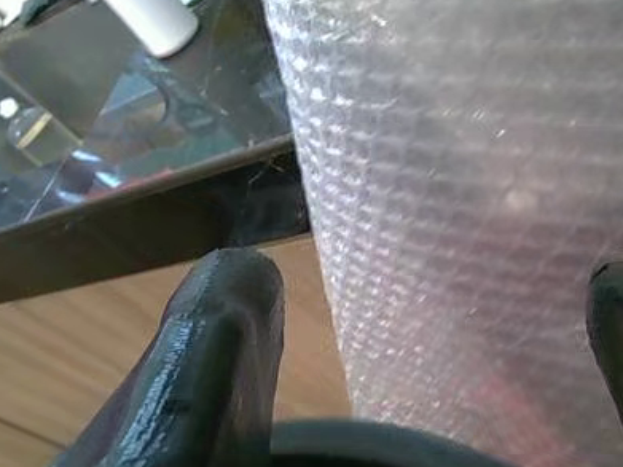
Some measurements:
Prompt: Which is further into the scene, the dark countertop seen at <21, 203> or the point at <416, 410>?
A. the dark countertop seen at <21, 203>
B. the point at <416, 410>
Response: A

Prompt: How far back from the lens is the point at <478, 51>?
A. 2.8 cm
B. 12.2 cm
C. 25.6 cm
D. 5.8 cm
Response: B

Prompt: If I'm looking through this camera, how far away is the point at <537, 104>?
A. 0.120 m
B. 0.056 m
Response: A

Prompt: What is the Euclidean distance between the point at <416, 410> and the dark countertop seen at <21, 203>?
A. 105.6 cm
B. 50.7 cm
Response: B

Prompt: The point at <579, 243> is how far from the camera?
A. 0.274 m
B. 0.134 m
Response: B

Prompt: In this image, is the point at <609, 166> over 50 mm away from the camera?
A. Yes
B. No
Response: A

